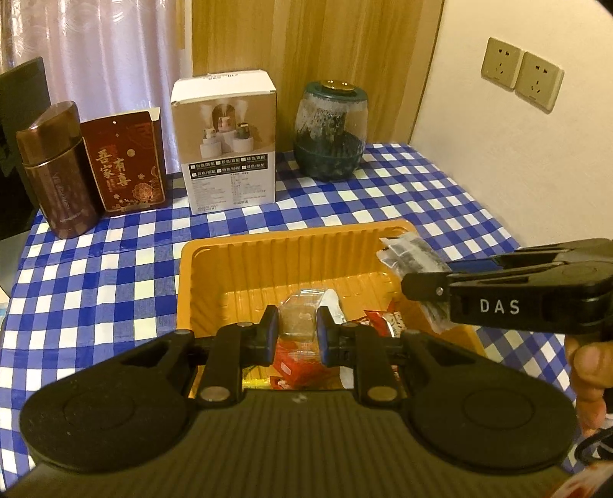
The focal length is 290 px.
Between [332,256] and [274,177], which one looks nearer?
[332,256]

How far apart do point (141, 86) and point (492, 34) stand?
49.96 inches

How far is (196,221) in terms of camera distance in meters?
0.404

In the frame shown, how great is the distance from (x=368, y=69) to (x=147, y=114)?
0.420 meters

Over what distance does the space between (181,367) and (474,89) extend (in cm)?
63.8

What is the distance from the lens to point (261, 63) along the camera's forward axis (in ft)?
1.345

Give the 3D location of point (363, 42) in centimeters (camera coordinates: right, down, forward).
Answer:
(12.4, -38.1, 43.8)

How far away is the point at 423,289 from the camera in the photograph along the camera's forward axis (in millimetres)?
174

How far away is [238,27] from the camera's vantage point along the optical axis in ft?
1.148

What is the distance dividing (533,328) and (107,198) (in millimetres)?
492

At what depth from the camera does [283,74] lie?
439 mm

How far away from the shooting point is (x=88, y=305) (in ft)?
0.919

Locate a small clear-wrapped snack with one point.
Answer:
[299, 314]

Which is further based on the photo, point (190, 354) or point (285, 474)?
point (190, 354)

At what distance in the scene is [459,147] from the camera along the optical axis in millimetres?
526

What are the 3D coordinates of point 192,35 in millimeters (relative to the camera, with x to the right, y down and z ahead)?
(-163, -318, 331)

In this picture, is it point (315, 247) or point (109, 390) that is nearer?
point (109, 390)

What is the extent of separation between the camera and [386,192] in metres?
0.495
